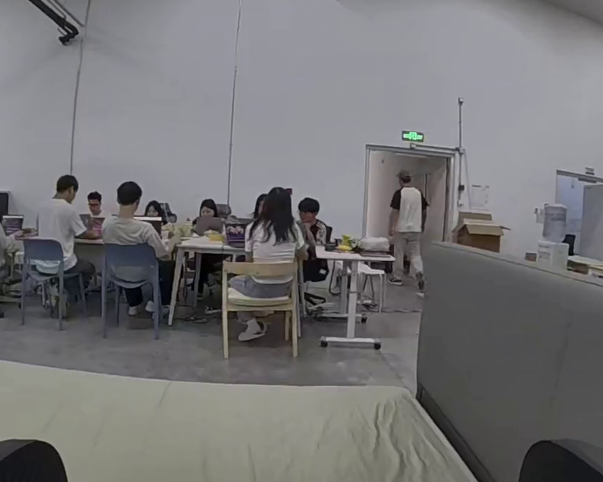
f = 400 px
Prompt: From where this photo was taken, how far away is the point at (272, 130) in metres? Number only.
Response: 5.80

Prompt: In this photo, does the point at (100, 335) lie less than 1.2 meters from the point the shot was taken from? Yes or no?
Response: no

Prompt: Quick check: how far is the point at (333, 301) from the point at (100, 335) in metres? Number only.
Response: 2.48

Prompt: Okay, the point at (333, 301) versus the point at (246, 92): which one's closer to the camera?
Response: point at (333, 301)

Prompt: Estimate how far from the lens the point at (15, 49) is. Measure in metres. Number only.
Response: 5.27

